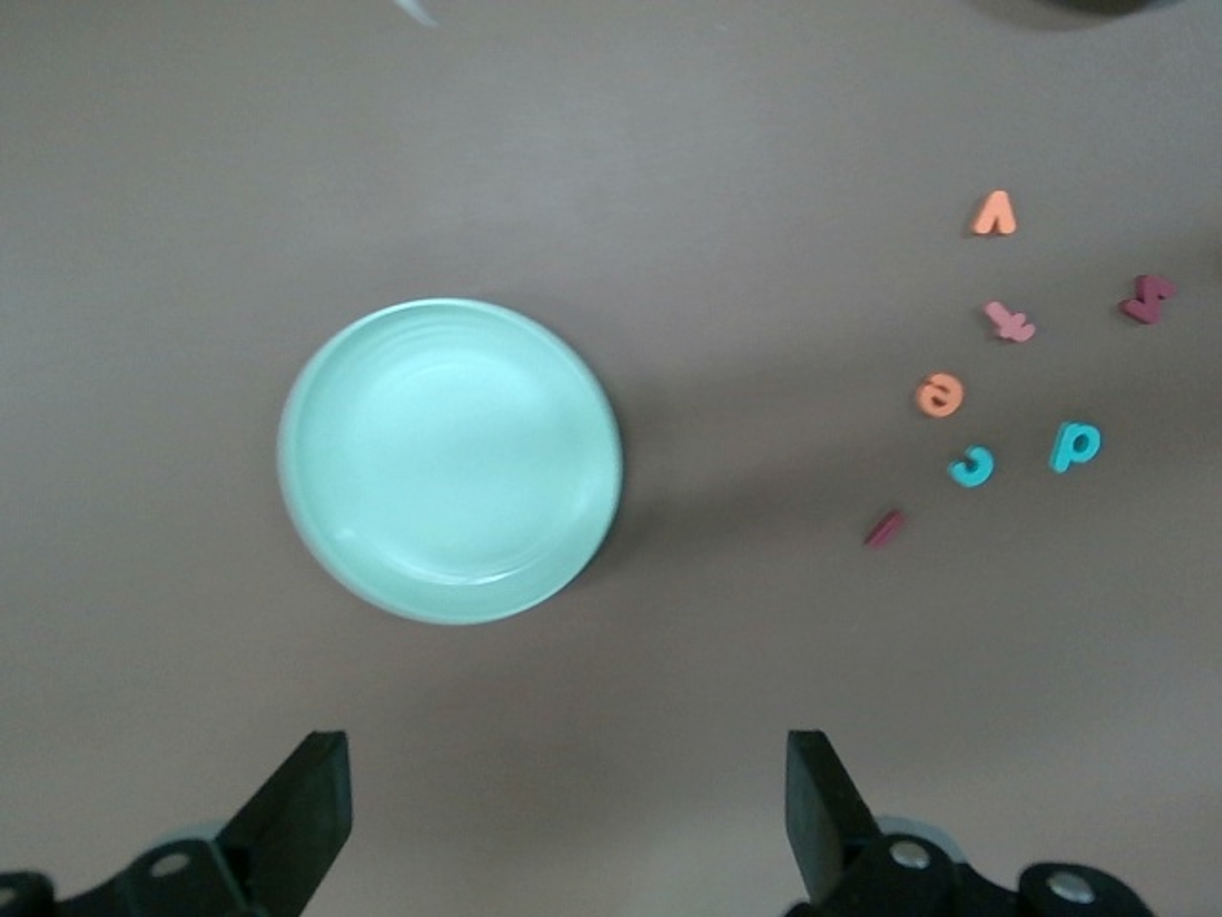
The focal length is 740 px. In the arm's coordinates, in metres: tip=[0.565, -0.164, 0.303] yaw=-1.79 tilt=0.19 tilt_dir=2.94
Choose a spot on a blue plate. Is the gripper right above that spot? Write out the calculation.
Blue plate: pixel (451, 459)
Spot straight below the gripper: (596, 440)
Gap right in the picture ≈ -0.090 m
Gap up in the picture ≈ -0.014 m
Picture right, in the arm's axes = (cos(yaw), sin(yaw)) = (cos(-1.79), sin(-1.79)) = (-0.217, -0.976)
Picture up, in the arm's axes = (-sin(yaw), cos(yaw)) = (0.976, -0.217)
Move = gap right × picture right + gap up × picture up = -0.090 × (-0.217, -0.976) + (-0.014) × (0.976, -0.217) = (0.006, 0.091) m
Target = tip + move = (0.565, -0.164) + (0.006, 0.091) = (0.571, -0.073) m
Distance to move = √(0.006² + 0.091²) = 0.091 m
Lined up (within 0.02 m)? 0.091 ≥ 0.02, so no
